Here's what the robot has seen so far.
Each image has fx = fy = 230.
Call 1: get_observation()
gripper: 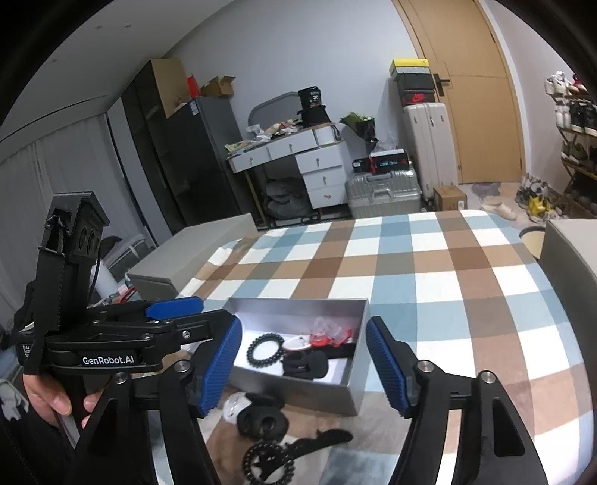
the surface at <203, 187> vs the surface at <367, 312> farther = The surface at <203, 187>
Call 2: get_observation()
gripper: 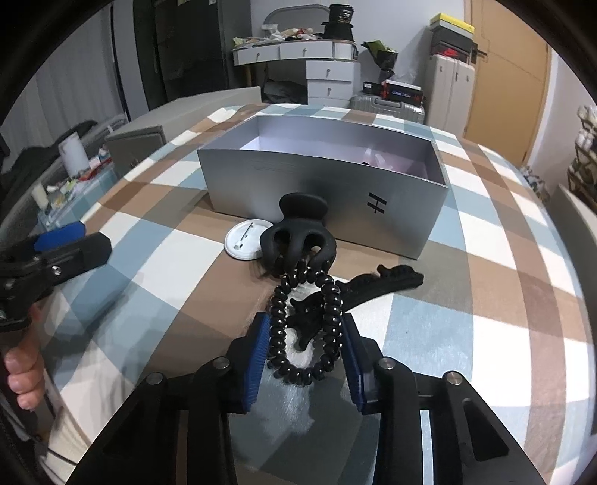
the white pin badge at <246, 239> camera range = 6.8 in
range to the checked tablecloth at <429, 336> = 4.8 in
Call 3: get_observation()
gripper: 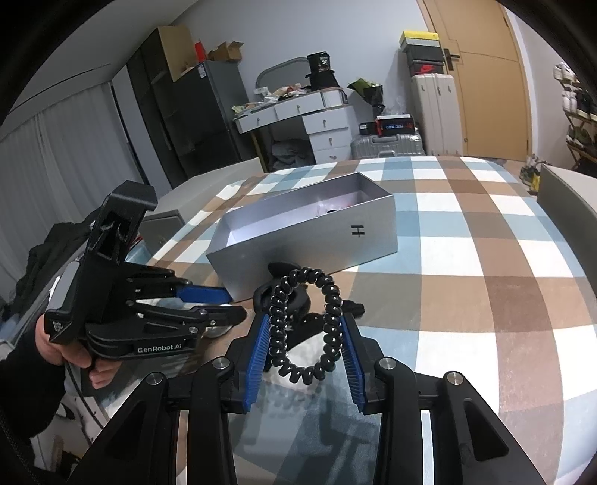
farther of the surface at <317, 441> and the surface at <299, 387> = The surface at <299, 387>
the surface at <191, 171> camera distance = 89.8 in
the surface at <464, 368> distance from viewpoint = 4.6 in
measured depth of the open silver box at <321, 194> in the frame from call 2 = 5.8 in
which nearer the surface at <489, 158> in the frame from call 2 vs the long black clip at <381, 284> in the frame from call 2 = The long black clip at <381, 284> in the frame from call 2
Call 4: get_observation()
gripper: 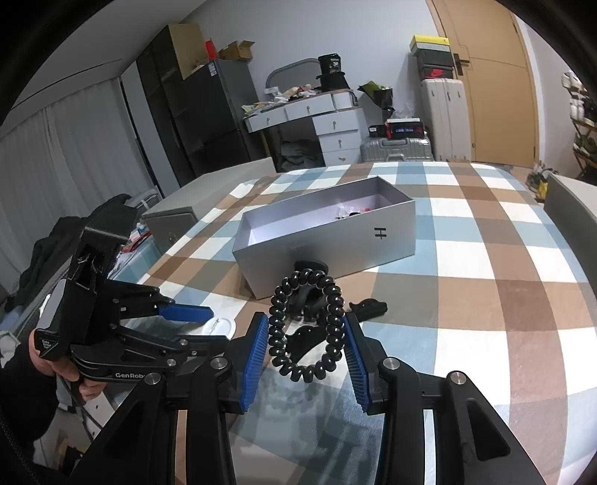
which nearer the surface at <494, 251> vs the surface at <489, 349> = The surface at <489, 349>
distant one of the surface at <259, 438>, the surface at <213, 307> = The surface at <213, 307>
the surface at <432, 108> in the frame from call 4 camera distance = 43.8 in
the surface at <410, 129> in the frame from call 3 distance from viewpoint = 44.9 in
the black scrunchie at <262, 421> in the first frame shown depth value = 6.6 in
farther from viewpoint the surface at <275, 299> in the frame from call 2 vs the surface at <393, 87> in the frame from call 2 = The surface at <393, 87> in the frame from call 2
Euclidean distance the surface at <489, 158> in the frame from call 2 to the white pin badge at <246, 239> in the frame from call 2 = 19.5 in
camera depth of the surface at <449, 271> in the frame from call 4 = 7.9 in
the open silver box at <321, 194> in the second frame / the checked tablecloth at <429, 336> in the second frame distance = 4.5 in
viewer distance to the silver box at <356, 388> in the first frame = 6.5 in
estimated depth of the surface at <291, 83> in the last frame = 67.0 in
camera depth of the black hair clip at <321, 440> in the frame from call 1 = 6.0 in
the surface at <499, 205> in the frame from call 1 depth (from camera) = 44.9 in
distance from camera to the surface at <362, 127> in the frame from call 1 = 61.1 in
